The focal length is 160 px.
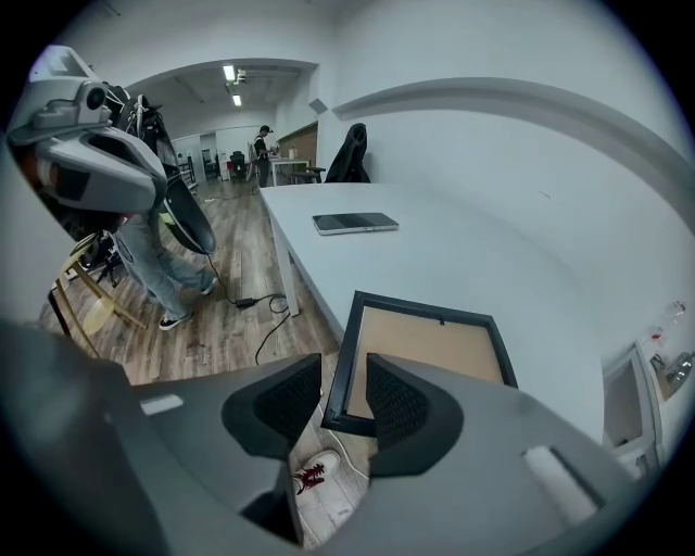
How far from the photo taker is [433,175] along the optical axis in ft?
3.31

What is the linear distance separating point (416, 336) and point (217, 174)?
815.8cm

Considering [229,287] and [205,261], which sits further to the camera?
[205,261]

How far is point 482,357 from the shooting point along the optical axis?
119 millimetres

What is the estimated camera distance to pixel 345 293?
18.4cm

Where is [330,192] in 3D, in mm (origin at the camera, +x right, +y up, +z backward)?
(-64, 315, -558)

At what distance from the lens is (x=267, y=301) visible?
1.18 meters

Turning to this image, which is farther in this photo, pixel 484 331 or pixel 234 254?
pixel 234 254

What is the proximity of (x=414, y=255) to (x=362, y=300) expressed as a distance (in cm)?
15.5

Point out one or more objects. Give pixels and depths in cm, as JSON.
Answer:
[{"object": "phone", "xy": [355, 223], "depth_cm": 31.9}]

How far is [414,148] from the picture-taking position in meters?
1.06

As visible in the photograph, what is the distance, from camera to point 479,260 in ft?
0.91

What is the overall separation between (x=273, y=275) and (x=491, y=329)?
152.2cm

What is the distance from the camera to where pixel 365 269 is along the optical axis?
21.9 centimetres

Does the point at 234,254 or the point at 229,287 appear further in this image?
the point at 234,254

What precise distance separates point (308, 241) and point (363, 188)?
1.837 feet

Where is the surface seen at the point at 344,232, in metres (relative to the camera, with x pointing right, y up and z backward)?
(-0.006, 0.084, -0.295)

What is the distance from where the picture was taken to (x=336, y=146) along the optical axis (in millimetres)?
1957
